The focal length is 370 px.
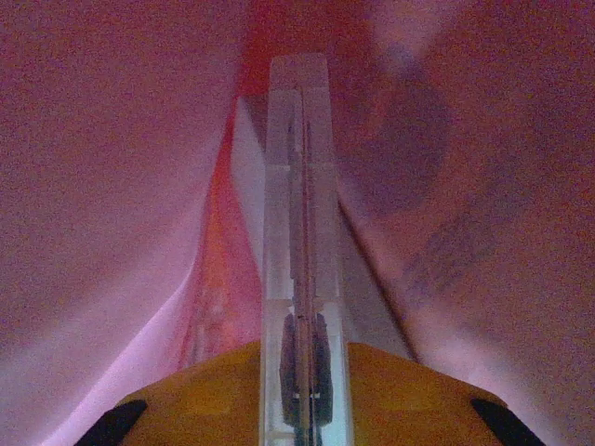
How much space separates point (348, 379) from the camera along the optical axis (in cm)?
7.2

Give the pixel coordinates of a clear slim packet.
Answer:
(297, 186)

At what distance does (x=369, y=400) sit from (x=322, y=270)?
1.12 inches

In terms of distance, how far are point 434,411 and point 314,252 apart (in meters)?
0.039

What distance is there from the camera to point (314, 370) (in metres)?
0.073

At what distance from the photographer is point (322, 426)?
0.230 feet

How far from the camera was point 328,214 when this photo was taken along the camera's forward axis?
0.284 feet

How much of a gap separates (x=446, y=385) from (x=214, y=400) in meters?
0.043

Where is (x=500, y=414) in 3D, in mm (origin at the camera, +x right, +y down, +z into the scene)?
(32, 30, 58)

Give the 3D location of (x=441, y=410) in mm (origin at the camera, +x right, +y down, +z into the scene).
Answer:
(24, 31, 61)

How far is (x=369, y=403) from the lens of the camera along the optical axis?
0.064 m

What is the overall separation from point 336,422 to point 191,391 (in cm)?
2.8

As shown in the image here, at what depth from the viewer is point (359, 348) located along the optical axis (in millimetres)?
84

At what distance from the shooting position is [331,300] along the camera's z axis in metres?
0.080

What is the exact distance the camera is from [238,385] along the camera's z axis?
0.229ft
